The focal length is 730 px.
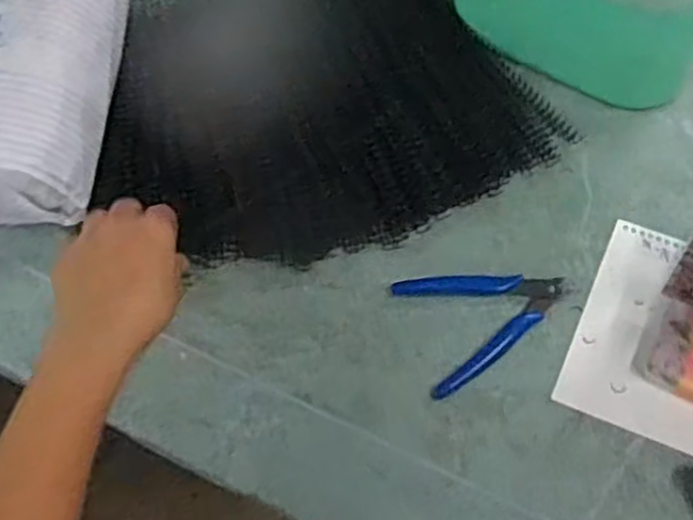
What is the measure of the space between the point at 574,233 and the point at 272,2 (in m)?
0.301

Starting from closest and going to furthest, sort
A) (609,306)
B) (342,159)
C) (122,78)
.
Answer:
(609,306), (342,159), (122,78)

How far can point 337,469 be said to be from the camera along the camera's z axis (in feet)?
1.592

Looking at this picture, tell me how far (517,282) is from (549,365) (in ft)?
0.213

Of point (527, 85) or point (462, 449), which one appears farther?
point (527, 85)

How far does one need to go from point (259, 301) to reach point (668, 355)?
0.290 meters

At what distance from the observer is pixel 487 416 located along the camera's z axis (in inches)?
18.97

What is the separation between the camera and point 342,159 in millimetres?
551

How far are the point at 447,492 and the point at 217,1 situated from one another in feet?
1.391

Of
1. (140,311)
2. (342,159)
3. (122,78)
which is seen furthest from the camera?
(122,78)

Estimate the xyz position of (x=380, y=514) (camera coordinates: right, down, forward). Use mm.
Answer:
(23, 161, 465)

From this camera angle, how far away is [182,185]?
568 mm

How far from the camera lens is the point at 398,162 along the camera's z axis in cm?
54.1

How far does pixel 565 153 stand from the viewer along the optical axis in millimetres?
546

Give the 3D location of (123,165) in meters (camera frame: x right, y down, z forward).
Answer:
(-0.160, -0.069, 0.579)

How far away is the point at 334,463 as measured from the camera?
0.488 meters

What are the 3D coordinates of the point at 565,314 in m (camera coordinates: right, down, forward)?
(0.155, 0.039, 0.497)

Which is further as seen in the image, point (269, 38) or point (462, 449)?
point (269, 38)

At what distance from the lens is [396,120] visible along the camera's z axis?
54.8cm

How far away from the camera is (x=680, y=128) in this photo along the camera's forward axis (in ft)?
1.771

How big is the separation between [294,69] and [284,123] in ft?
0.147

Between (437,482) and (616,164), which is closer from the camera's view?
(437,482)

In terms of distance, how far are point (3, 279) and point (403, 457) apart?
0.328 m
